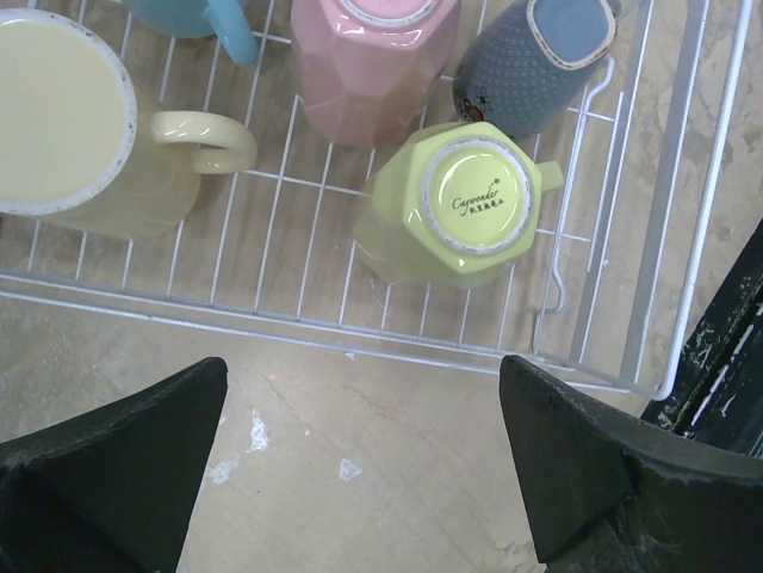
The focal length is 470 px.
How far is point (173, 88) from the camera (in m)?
0.315
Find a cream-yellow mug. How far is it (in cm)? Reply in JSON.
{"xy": [99, 161], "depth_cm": 18.3}
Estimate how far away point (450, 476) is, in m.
0.352
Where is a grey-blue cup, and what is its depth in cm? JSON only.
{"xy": [522, 71], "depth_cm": 22.8}
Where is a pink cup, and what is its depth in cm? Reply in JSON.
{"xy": [372, 59], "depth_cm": 19.2}
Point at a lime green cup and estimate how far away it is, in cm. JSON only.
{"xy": [448, 215], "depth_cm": 18.7}
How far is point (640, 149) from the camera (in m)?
0.366
